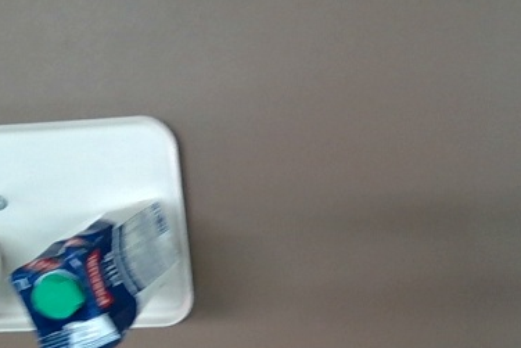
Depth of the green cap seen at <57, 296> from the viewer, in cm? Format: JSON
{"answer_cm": 36.2}
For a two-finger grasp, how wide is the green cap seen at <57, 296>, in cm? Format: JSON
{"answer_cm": 3.2}
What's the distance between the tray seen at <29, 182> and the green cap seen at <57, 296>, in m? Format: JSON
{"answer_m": 0.245}
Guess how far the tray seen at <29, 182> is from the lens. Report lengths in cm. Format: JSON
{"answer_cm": 55.6}
